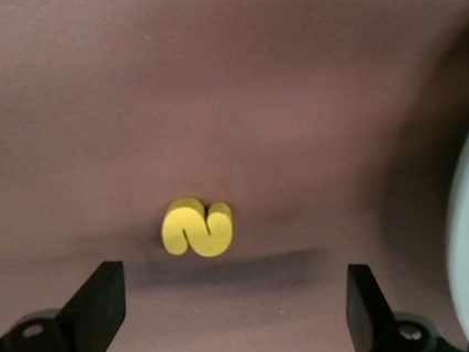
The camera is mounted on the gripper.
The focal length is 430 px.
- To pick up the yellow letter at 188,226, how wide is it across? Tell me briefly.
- 2.4cm wide.
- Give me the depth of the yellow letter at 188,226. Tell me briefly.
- Maybe 14.9cm.
